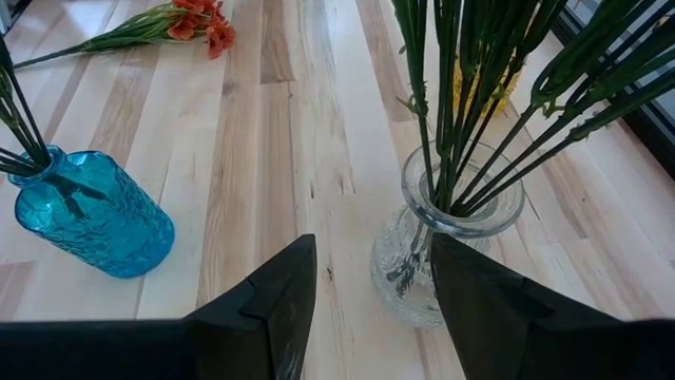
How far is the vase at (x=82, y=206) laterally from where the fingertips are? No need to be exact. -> Around 17 centimetres to the left.
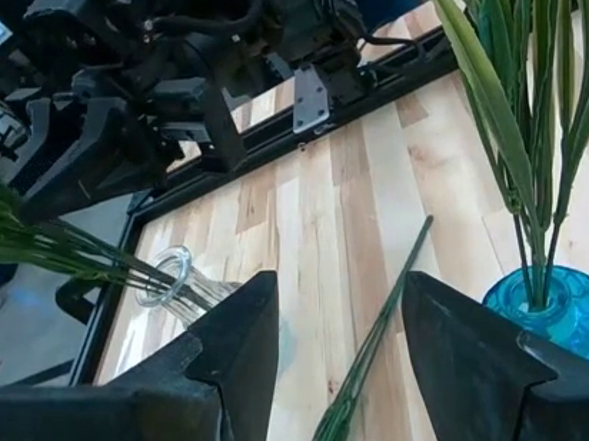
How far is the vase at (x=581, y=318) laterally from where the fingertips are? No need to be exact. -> Around 11 centimetres to the right.
